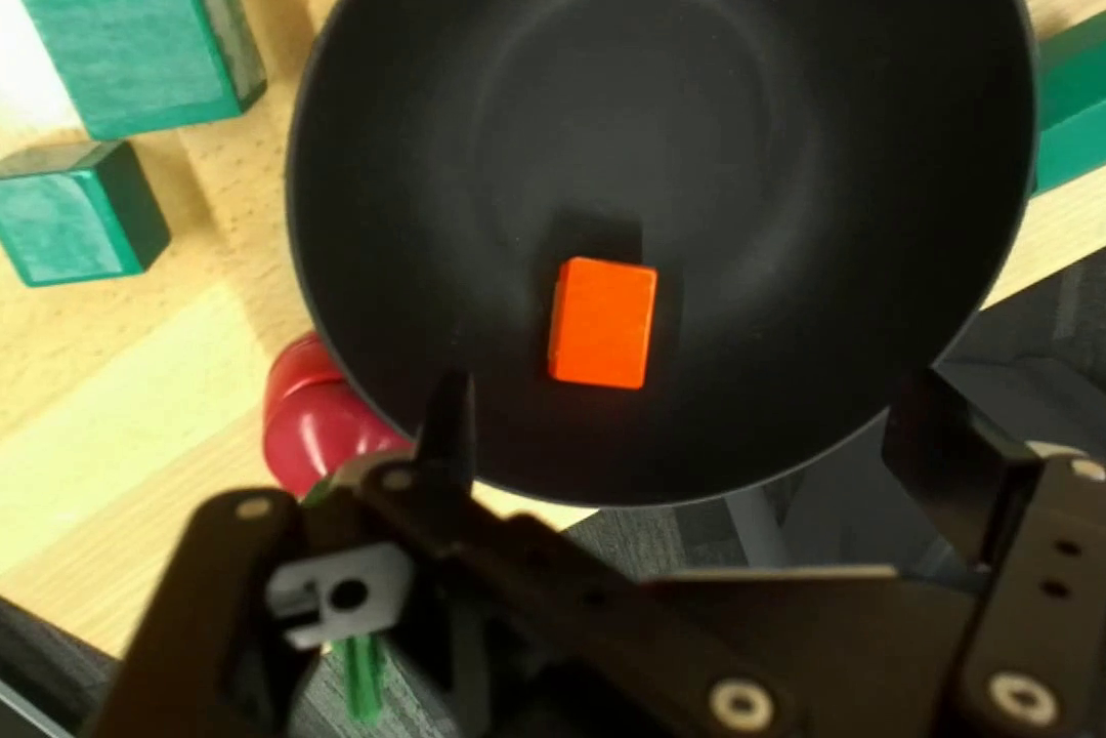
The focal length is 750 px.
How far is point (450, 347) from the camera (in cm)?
22.6
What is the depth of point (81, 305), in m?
0.247
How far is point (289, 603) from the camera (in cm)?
9.9
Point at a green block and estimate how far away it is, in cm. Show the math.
Location: (62, 196)
Edges: (42, 148), (100, 278)
Size in the image = √((100 - 42)² + (278 - 148)²) = 142 px
Physical size ≈ 3.9 cm
Distance from the camera = focal length · physical size / size in the image = 750 · 3.9 / 142 = 20.6 cm
